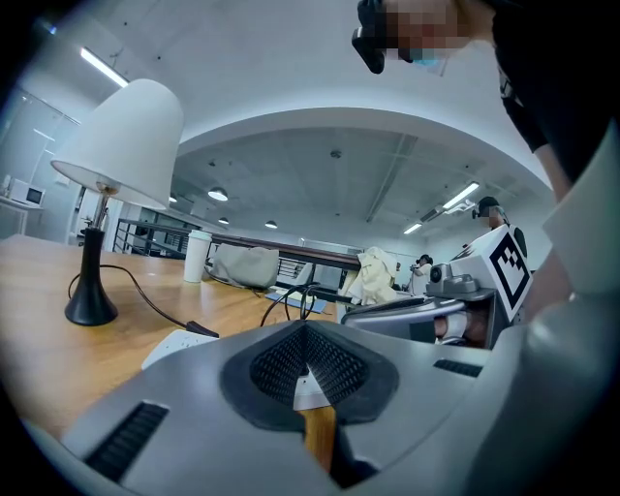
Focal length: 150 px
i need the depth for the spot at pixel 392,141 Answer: I'd say 205.0 cm.
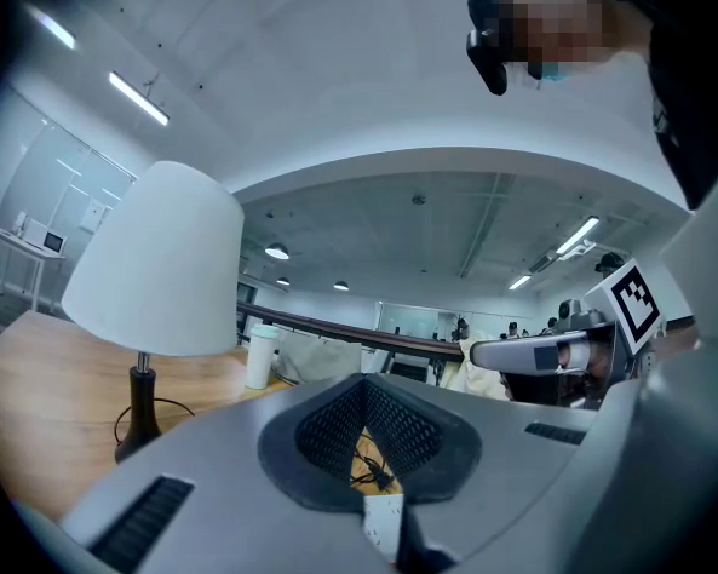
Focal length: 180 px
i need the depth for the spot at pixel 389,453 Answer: I'd say 7.5 cm.
